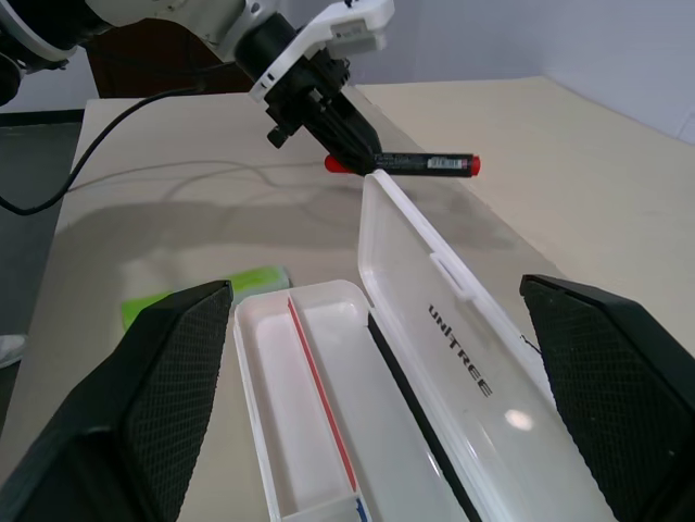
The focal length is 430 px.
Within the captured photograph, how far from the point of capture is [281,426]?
0.235 meters

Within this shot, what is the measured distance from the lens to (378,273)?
286 mm

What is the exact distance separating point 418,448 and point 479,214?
0.254 metres

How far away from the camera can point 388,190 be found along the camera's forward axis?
0.247 meters

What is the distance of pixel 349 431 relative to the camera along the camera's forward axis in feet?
0.772

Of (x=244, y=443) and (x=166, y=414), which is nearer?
(x=166, y=414)

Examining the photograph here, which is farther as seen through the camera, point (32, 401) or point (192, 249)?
point (192, 249)

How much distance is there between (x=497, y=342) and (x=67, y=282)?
291 millimetres

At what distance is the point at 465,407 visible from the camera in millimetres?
206

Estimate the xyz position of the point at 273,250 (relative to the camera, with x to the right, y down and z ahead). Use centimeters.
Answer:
(-5.6, -0.9, 34.6)

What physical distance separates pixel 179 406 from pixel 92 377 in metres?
0.014

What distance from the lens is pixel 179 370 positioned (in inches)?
2.74

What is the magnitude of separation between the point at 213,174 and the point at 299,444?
0.294 m

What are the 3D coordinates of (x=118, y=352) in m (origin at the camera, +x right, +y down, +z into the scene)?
(-0.035, 0.014, 0.066)

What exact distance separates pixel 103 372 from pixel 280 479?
0.575 ft

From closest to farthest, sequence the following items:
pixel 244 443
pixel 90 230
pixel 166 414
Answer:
pixel 166 414 → pixel 244 443 → pixel 90 230

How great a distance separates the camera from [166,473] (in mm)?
66

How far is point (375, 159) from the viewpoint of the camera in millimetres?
303

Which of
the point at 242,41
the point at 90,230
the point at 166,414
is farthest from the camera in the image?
the point at 90,230

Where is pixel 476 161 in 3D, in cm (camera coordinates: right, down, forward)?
(8.7, -6.6, 27.9)

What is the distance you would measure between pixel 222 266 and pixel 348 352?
0.398ft

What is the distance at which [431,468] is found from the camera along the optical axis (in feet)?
0.726
